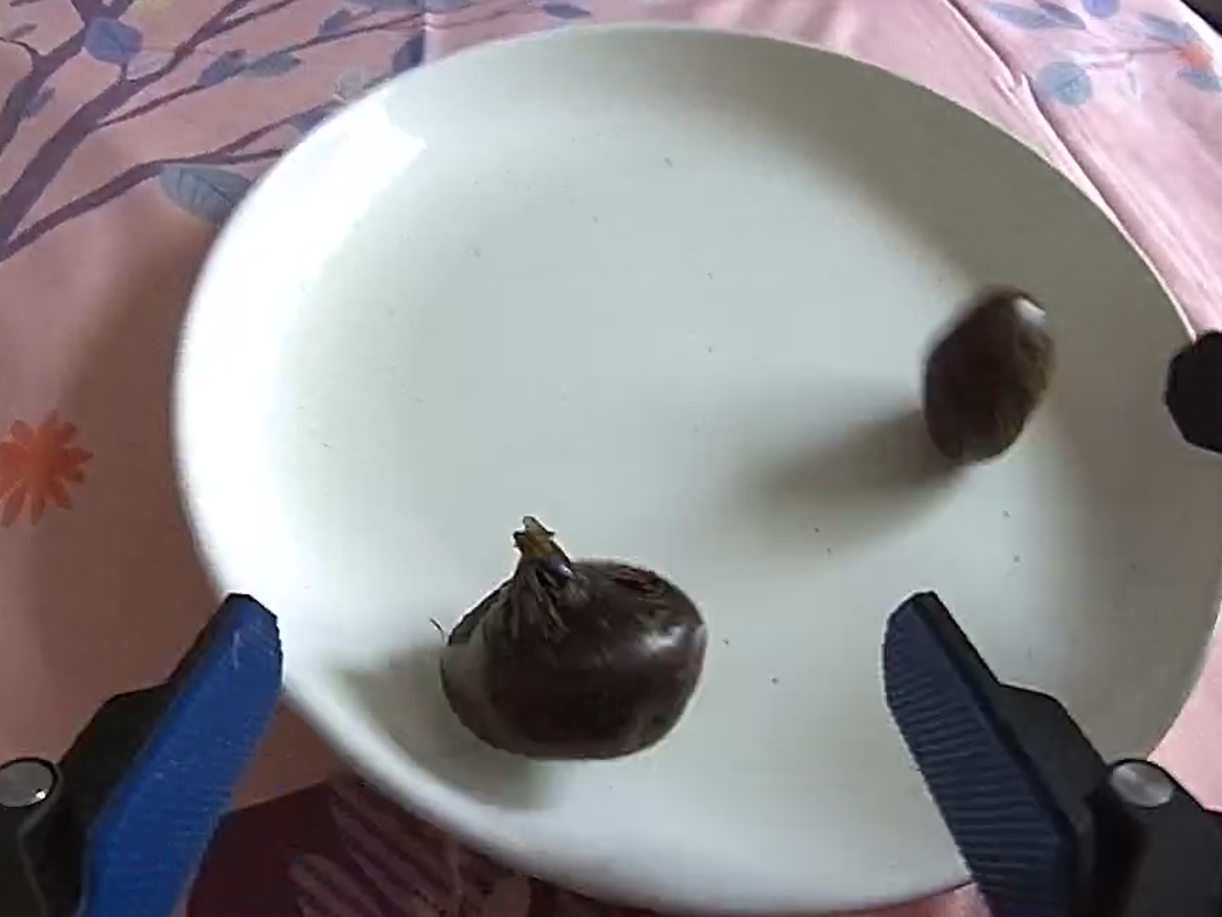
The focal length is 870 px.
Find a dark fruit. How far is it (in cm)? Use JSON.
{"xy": [573, 657], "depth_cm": 13.5}
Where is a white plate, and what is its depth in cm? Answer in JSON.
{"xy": [628, 286], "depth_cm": 23.5}
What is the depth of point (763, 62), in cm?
27.1
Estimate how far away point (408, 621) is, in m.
0.167
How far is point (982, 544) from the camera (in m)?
0.190
